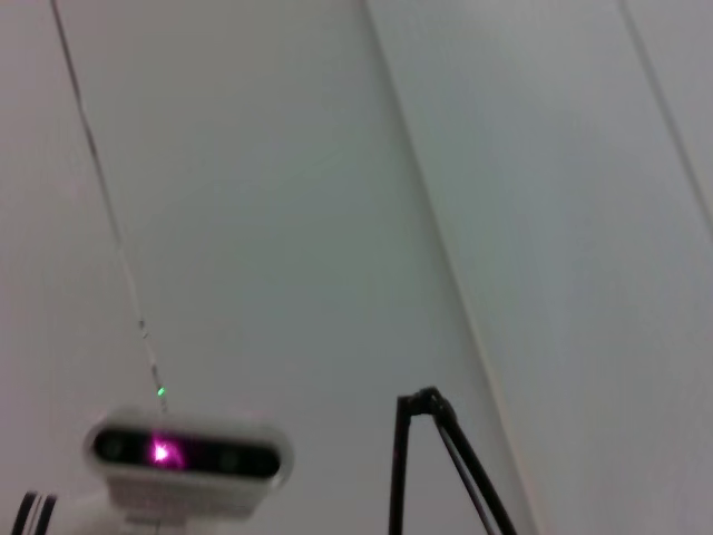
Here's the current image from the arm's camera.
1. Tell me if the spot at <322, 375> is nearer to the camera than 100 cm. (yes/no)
Yes
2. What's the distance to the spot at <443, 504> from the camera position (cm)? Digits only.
77.6
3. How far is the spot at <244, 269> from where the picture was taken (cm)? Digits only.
75.1
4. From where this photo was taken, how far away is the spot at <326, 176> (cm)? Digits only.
79.3
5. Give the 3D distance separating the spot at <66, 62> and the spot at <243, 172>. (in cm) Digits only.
20.8
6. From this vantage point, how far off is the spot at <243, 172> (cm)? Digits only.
76.5
